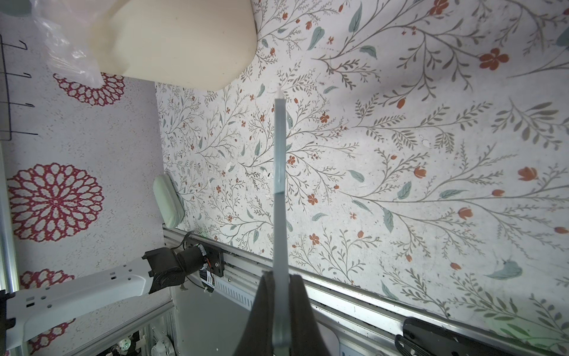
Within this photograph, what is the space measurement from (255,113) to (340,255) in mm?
288

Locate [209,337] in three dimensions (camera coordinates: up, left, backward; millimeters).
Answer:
(-477, 229, -618)

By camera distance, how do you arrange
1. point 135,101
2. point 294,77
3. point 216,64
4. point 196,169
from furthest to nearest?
1. point 135,101
2. point 196,169
3. point 216,64
4. point 294,77

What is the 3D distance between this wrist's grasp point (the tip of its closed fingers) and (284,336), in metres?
0.02

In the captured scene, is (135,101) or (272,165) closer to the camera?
(272,165)

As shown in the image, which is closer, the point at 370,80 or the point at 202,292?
the point at 370,80

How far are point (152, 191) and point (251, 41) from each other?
66.6 cm

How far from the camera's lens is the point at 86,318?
62.0 cm

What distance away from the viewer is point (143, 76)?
1.129ft

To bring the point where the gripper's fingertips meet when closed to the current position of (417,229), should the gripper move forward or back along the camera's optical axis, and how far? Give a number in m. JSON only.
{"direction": "forward", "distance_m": 0.145}

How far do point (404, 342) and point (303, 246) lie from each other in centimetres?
17.5

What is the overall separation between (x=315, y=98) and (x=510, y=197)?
24.4 centimetres

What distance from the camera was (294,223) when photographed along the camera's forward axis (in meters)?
0.36

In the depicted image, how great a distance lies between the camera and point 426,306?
0.786 feet

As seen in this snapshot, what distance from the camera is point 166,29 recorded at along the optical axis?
0.882 ft

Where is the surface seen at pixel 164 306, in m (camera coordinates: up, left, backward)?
(-0.488, 0.464, -0.782)

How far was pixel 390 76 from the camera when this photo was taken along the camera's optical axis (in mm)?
245

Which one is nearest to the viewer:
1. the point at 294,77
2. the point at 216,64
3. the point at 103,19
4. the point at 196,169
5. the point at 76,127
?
the point at 103,19

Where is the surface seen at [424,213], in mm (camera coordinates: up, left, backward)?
(-44, -166, -234)

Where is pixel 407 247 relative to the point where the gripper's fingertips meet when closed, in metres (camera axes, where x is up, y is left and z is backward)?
(-0.036, -0.156, -0.153)

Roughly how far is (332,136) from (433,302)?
0.752 feet

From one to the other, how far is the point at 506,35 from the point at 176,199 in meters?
0.76

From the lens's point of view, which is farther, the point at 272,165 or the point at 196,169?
the point at 196,169

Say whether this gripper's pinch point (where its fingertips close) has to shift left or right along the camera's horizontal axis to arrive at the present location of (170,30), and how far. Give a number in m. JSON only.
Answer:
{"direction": "left", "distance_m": 0.153}

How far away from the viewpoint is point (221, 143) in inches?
19.06

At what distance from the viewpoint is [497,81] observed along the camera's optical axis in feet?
0.62

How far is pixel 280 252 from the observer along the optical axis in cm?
10.4
